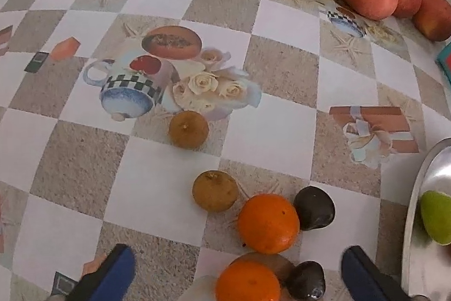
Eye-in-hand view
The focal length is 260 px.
<question>Does the orange at [246, 288] need to move down or up in the image so that it reaches the brown fruit at [215, 189]?</question>
<answer>Up</answer>
<question>Would a finger opening of 46 mm be too small for the brown fruit at [215, 189]? (yes/no)</question>
<answer>No</answer>
